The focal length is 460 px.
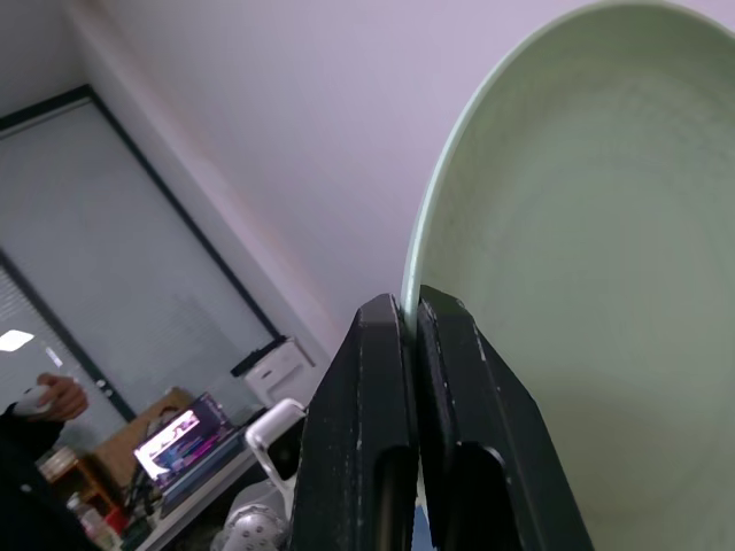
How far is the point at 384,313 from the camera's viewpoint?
3.14 inches

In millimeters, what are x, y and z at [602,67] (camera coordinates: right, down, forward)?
(71, -62, 132)

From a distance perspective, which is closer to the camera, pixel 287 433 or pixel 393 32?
pixel 287 433

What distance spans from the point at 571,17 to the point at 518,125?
0.03m

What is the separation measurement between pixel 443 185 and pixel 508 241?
0.04m

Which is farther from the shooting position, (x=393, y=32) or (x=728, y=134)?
(x=393, y=32)

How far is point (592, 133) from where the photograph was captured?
0.14 metres

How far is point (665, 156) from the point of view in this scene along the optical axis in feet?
0.49

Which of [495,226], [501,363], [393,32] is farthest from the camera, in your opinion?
[393,32]

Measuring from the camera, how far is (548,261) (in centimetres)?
12.9

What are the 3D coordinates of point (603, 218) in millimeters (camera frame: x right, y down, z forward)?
(74, -18, 138)

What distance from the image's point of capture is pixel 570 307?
0.13 metres

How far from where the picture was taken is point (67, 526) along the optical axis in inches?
34.54

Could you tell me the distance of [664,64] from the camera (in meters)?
0.14

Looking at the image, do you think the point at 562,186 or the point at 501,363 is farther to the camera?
the point at 562,186

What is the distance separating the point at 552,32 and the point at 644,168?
6.2cm

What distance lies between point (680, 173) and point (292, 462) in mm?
298

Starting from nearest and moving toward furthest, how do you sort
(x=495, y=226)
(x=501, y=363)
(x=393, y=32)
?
(x=501, y=363), (x=495, y=226), (x=393, y=32)

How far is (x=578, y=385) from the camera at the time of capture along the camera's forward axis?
129mm

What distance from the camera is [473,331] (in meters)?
0.07

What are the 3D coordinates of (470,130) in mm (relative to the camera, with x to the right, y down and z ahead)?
(26, -34, 105)

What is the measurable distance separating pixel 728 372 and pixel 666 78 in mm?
97

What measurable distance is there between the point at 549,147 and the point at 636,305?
5.6 cm
